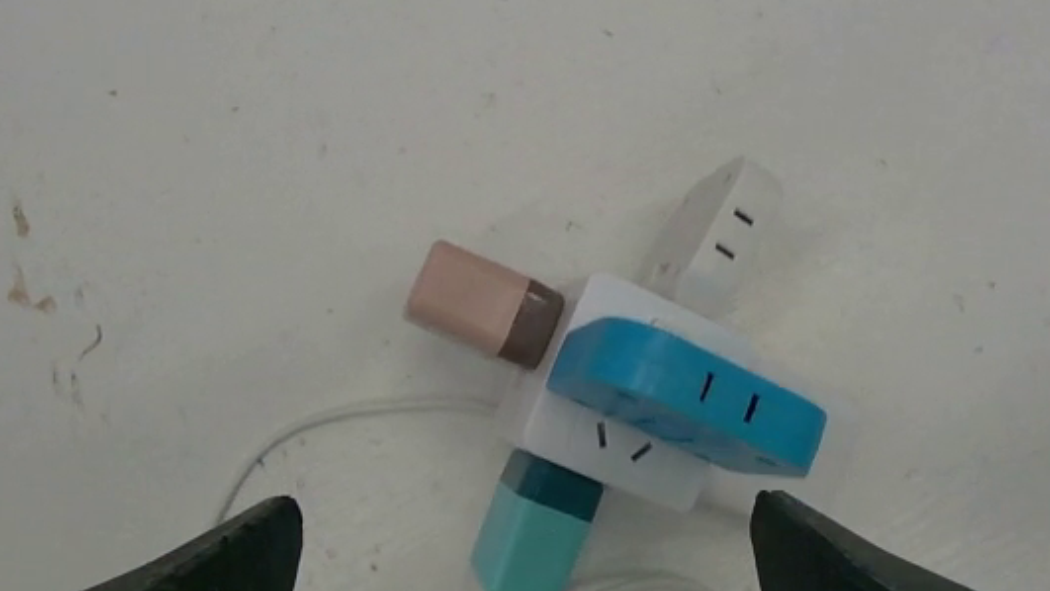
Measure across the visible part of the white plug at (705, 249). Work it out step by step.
Real size ~ 5.0 cm
Endpoints: (678, 301), (751, 163)
Apparent size = sqrt((751 - 678)**2 + (301 - 163)**2) = 156 px
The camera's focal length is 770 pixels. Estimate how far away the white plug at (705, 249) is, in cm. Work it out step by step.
Distance = focal length * real size / apparent size = 770 * 5.0 / 156 = 24.7 cm
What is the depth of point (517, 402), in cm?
25.0
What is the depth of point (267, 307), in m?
0.32
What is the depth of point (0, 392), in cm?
31.8
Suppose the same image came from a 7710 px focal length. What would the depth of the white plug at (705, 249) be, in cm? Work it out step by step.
Distance = focal length * real size / apparent size = 7710 * 5.0 / 156 = 247.1 cm
